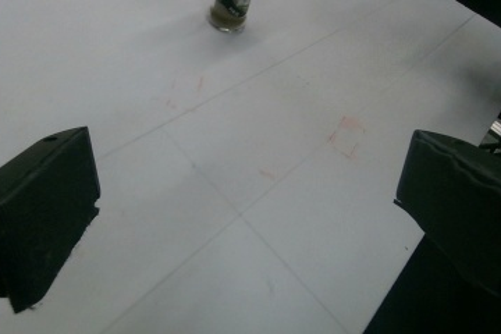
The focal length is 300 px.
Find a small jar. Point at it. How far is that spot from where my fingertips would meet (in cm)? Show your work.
Where the fingertips would meet: pixel (243, 154), depth: about 10.8 cm
Small jar: pixel (224, 24), depth: about 30.4 cm
Forward = object depth - fingertip depth = 30.4 - 10.8 = 19.6 cm
Right of the fingertips: about -1.0 cm
Down from the fingertips: about -14.0 cm
Distance = sqrt(forward^2 + right^2 + down^2) = sqrt(19.6^2 + (-1.0)^2 + (-14.0)^2) = 24.1 cm
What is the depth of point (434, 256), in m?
0.232
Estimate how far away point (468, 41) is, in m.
0.439
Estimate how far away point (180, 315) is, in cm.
17.1
